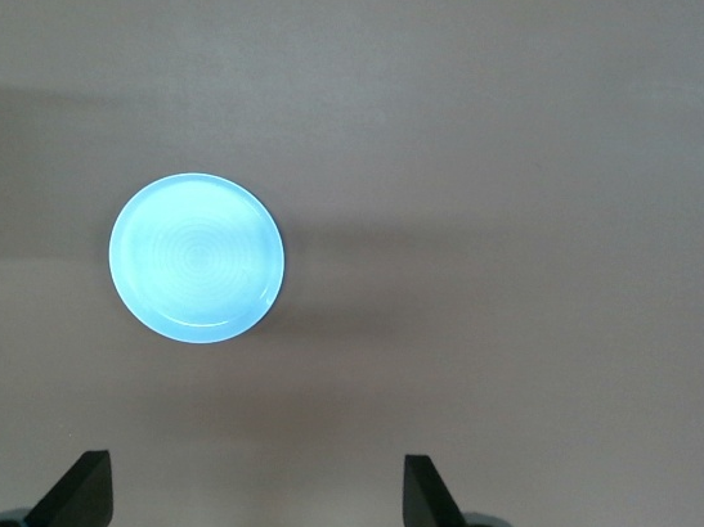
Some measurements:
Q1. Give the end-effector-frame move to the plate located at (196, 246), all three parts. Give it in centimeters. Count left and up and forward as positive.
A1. (9.2, 5.9, 38.4)

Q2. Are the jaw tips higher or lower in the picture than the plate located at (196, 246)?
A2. lower

